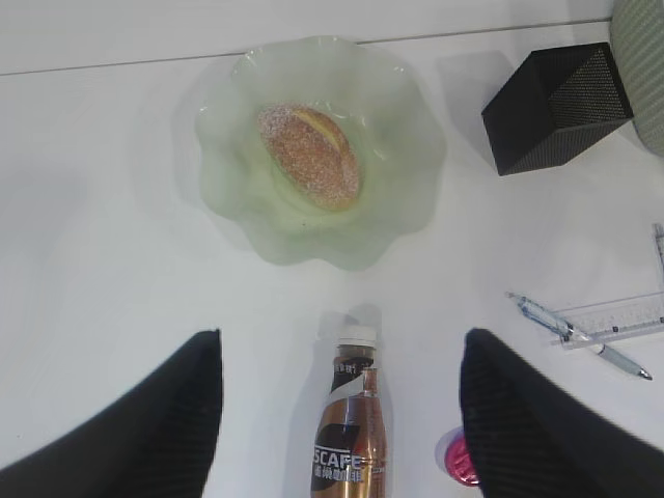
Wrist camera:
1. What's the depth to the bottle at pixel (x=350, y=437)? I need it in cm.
38.9 cm
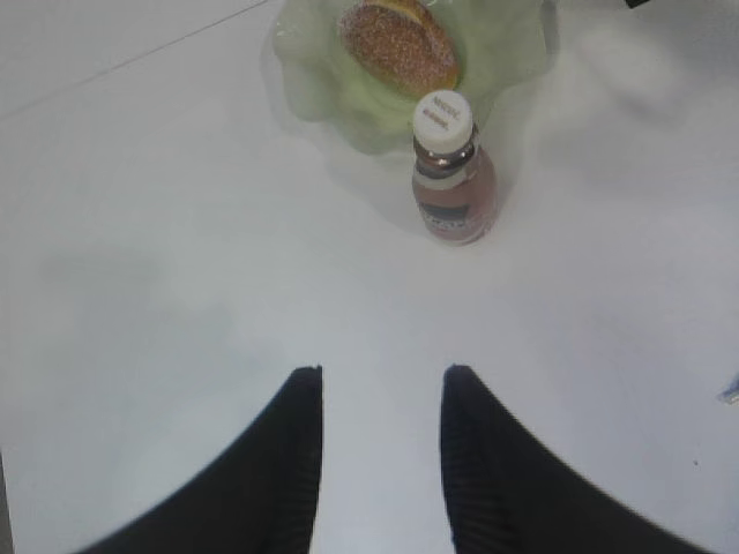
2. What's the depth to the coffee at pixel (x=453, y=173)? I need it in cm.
33.7 cm
